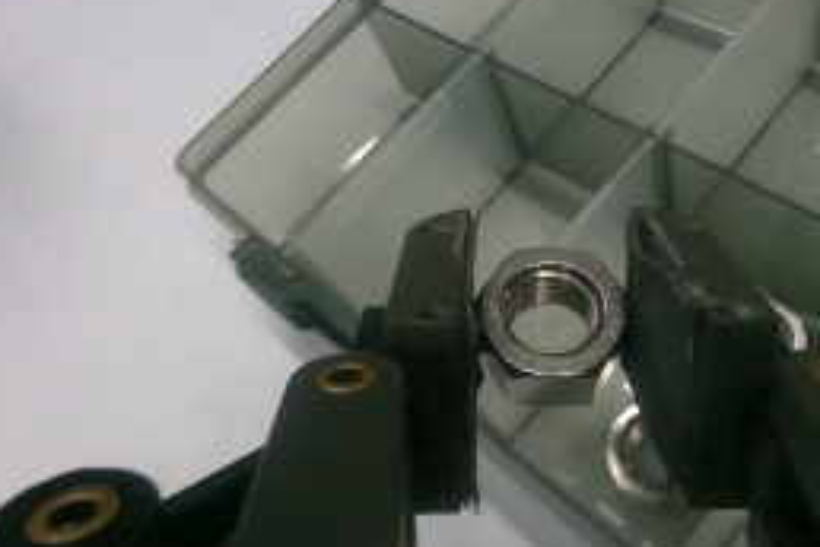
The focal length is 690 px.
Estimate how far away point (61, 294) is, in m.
0.221
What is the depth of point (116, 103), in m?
0.259
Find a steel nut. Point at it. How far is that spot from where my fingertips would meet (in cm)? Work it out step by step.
Where the fingertips would meet: pixel (556, 326), depth ≈ 11.2 cm
Steel nut: pixel (545, 278), depth ≈ 9.6 cm
Forward = object depth - fingertip depth = 9.6 - 11.2 = -1.6 cm
Right of the fingertips ≈ -0.3 cm
Down from the fingertips ≈ -0.8 cm
Distance = √(forward² + right² + down²) = √((-1.6)² + (-0.3)² + (-0.8)²) = 1.8 cm
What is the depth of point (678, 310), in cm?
7.9
